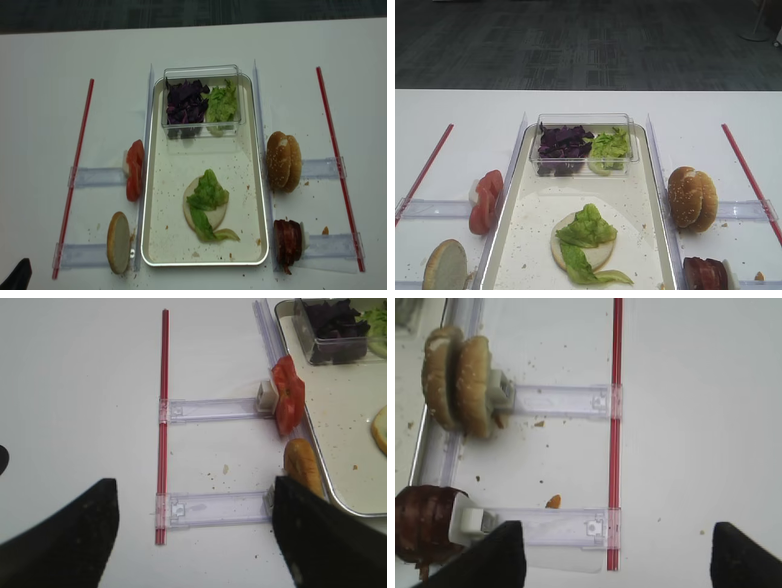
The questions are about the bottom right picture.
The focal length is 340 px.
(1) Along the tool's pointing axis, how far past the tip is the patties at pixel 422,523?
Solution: 12.1 centimetres.
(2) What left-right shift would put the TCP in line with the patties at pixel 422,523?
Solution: It's 14.6 centimetres to the left.
